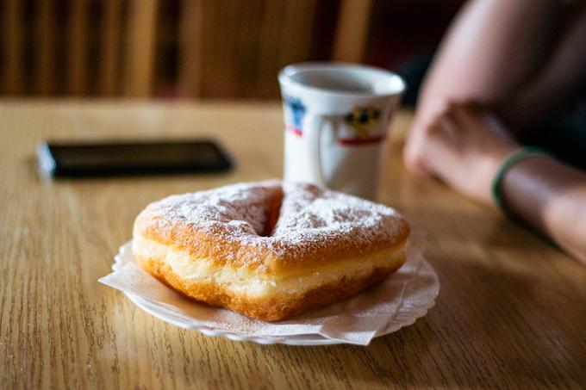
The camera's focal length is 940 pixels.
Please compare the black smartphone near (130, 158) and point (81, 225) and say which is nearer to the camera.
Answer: point (81, 225)
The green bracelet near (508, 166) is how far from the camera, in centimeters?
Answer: 68.3 cm
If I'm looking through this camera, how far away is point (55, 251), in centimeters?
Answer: 57.2 cm
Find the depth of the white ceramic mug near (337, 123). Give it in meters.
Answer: 0.626 m
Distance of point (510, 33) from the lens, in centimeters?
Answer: 76.8 cm
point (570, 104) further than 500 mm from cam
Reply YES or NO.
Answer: YES
